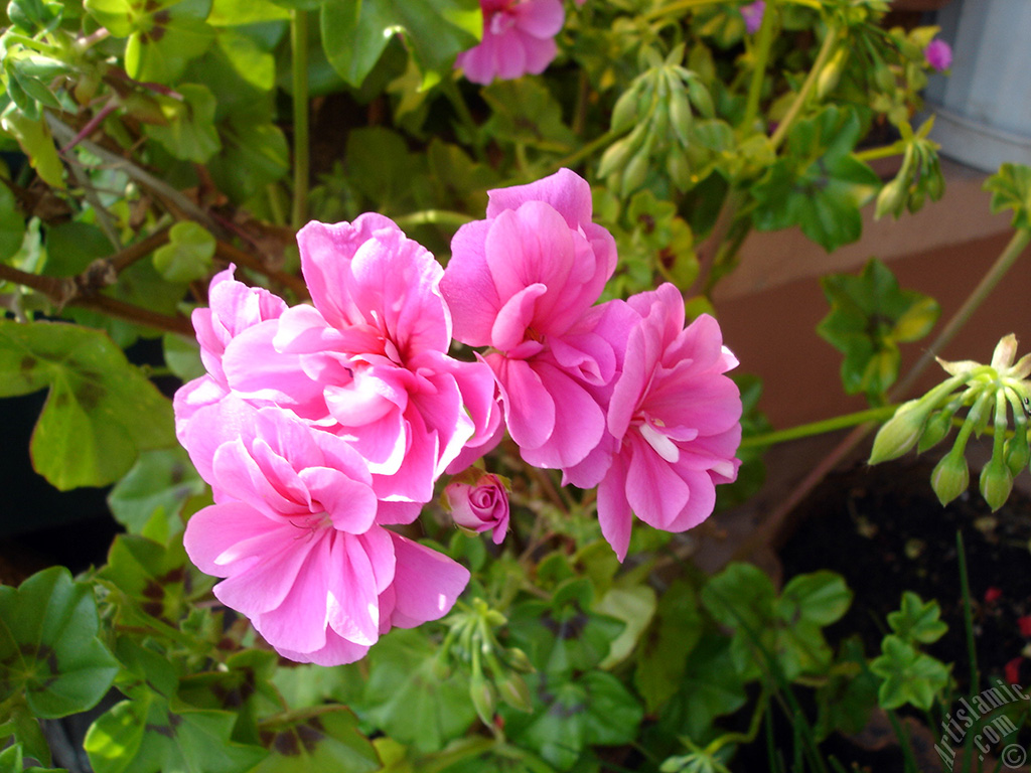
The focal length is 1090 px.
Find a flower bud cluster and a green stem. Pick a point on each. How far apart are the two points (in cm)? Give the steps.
Flower bud cluster: at (655, 124), depth ≈ 23.2 cm
Green stem: at (300, 117), depth ≈ 25.5 cm
Gap in the image plane ≈ 8.1 cm
Depth gap = 25.5 − 23.2 = 2.3 cm
Straight-line distance = √(gap in the image plane² + depth gap²) = √(8.1² + 2.3²) = 8.4 cm
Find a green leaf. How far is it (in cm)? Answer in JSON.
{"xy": [818, 181], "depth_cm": 28.0}
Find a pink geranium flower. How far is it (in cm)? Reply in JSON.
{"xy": [542, 313], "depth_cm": 16.0}
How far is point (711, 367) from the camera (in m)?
0.166
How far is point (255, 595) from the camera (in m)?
0.158
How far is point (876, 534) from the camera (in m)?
0.356
